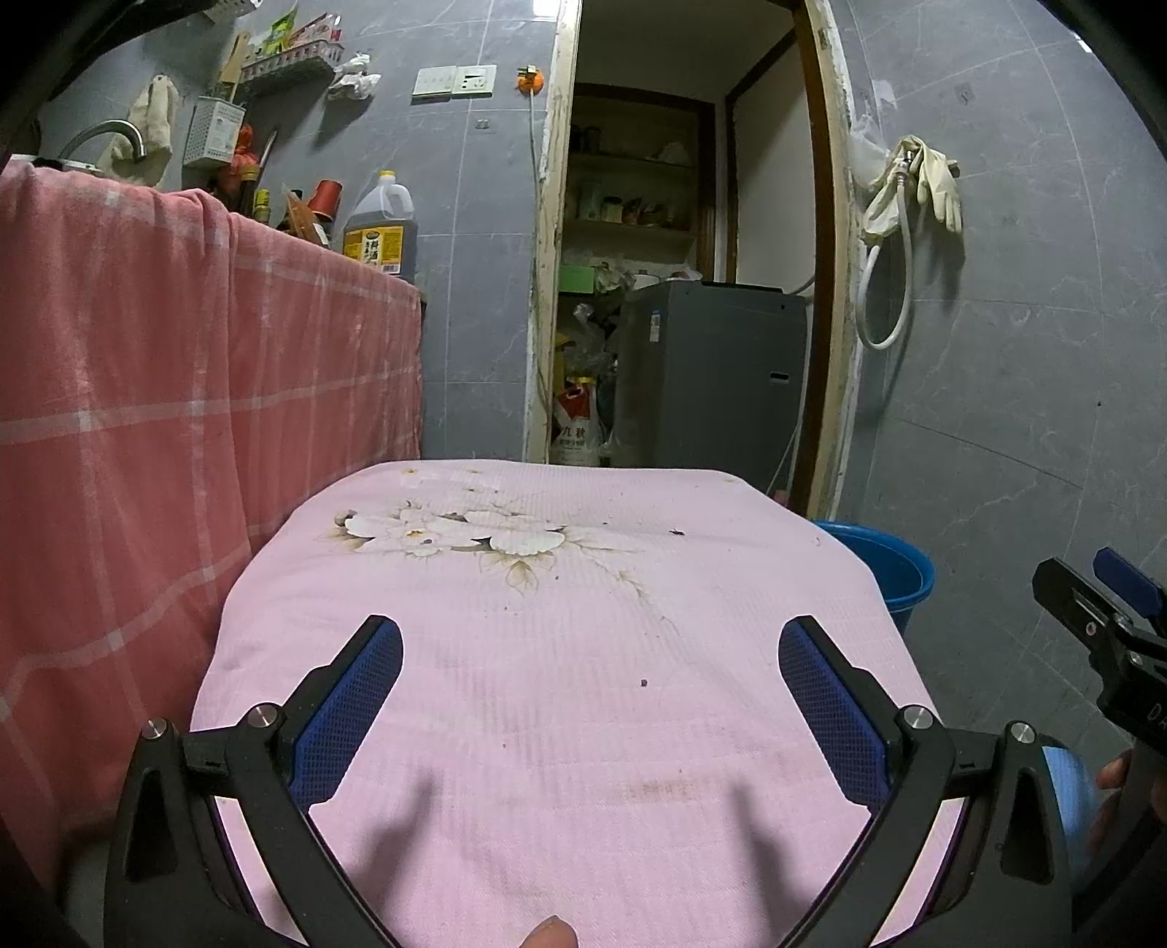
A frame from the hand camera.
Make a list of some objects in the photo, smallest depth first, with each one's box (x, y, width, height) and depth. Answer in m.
1. blue plastic bucket: [815, 521, 120, 113]; 0.490 m
2. red cup: [308, 179, 35, 42]; 0.627 m
3. plastic jug: [343, 171, 74, 111]; 0.641 m
4. white rubber glove: [861, 139, 54, 105]; 0.680 m
5. gray refrigerator: [610, 281, 198, 210]; 1.254 m
6. green box: [559, 265, 35, 30]; 1.840 m

